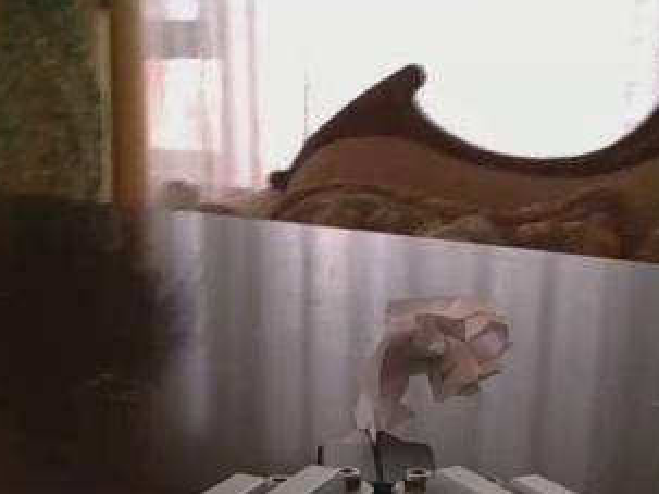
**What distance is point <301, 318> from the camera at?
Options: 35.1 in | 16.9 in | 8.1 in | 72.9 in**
16.9 in

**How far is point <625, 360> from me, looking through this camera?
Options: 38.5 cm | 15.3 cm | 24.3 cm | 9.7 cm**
38.5 cm

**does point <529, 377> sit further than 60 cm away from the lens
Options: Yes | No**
No

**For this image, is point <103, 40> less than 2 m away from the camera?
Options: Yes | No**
No

